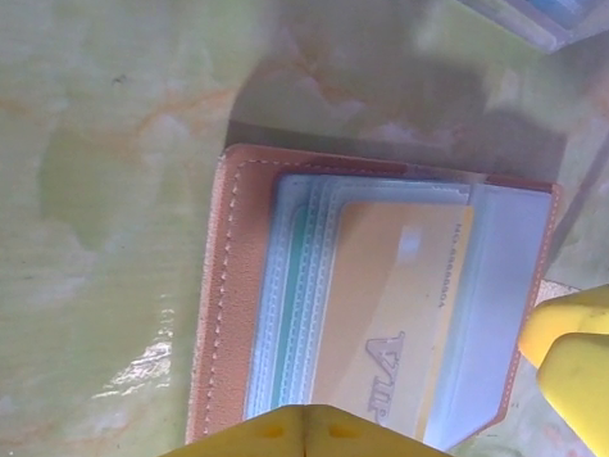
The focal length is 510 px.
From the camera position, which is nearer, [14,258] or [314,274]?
[14,258]

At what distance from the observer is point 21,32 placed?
2.88 inches

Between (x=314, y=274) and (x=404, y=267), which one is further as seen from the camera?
(x=404, y=267)

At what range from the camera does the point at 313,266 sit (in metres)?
0.110

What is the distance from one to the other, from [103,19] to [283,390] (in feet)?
0.270

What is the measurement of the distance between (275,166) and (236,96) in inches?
0.61

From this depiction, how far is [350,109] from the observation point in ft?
0.401

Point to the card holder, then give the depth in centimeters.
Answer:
(221, 294), 10.1 centimeters

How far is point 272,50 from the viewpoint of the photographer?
103 millimetres

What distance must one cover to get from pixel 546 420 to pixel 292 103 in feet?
0.896

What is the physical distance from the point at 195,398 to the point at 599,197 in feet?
0.781

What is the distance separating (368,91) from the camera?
0.410ft

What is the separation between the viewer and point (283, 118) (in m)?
0.109

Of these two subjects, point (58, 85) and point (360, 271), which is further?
point (360, 271)

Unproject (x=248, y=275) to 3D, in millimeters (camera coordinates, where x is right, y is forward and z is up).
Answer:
(-12, 103, -10)

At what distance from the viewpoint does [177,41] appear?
0.293 feet

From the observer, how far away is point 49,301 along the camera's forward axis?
0.277ft

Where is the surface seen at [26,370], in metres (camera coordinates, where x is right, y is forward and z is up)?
(-0.048, 0.085, -0.024)
